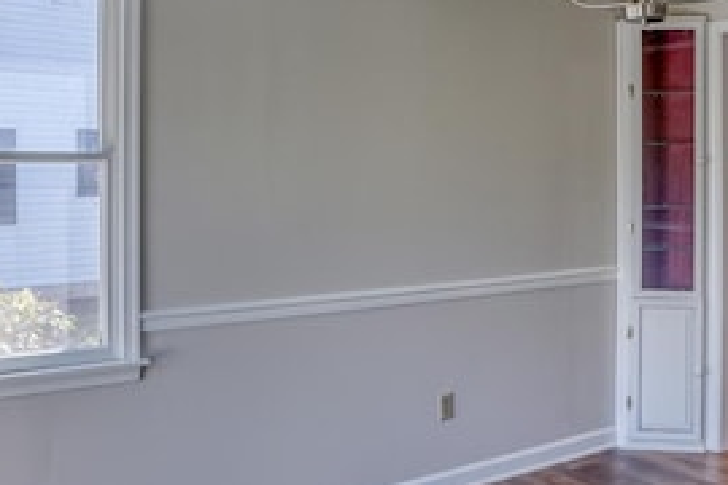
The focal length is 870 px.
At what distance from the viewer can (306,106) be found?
335 cm

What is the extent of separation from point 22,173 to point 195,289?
0.71m

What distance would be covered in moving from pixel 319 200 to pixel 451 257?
74 cm

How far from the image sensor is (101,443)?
9.98ft

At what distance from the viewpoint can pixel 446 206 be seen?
3.81m

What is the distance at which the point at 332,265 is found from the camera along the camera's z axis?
3.50m

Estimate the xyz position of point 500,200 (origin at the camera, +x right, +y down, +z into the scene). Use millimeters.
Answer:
(628, -200, 4000)

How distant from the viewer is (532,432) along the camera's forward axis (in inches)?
165

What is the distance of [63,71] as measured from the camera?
2913 millimetres

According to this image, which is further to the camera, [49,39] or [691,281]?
[691,281]

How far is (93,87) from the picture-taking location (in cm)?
297

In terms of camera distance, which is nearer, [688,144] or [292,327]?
[292,327]

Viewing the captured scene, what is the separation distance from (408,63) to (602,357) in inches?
74.1

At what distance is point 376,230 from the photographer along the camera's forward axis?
3.61 m

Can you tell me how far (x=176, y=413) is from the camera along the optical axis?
3.18 meters

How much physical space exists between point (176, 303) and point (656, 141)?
265cm

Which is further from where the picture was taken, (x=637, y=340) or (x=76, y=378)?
(x=637, y=340)

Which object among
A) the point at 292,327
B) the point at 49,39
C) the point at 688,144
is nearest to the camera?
the point at 49,39

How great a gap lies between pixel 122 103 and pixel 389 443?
5.82 ft

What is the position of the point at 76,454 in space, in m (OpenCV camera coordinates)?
(-0.95, 0.70, 3.00)

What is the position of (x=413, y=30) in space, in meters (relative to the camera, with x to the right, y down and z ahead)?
(0.21, -0.90, 3.63)

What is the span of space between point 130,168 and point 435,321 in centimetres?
151

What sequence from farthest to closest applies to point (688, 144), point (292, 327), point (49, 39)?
1. point (688, 144)
2. point (292, 327)
3. point (49, 39)
